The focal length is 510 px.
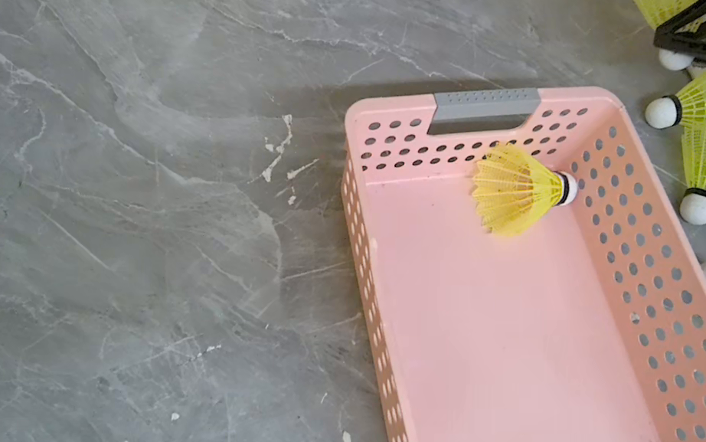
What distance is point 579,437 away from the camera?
35.2 centimetres

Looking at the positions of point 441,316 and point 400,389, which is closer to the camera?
point 400,389

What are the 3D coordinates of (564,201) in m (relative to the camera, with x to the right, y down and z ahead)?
(0.169, -0.015, 0.410)

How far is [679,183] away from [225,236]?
0.401m

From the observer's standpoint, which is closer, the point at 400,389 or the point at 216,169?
the point at 400,389

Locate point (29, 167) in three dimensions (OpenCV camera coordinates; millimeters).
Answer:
(-227, -36, 359)

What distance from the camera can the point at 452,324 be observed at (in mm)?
367

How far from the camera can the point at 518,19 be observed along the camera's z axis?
51.2cm

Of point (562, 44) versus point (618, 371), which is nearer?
point (618, 371)

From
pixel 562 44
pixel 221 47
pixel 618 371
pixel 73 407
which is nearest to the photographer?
pixel 73 407

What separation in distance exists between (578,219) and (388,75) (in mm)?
197

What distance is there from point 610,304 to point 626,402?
0.068 meters

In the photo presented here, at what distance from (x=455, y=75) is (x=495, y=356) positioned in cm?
23.7

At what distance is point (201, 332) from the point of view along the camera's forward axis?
335mm

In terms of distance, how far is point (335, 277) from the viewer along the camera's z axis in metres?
0.367

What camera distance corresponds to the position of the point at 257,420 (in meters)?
0.320

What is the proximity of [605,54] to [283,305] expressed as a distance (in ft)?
1.320

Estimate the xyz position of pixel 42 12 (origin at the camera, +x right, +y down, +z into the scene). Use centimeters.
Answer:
(-25.1, -15.8, 41.2)

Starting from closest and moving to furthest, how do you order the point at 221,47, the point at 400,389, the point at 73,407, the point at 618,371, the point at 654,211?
1. the point at 400,389
2. the point at 73,407
3. the point at 654,211
4. the point at 618,371
5. the point at 221,47

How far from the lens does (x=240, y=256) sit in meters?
0.361

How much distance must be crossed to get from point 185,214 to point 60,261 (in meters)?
0.084

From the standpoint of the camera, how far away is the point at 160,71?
0.410 m

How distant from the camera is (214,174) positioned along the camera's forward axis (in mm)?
383
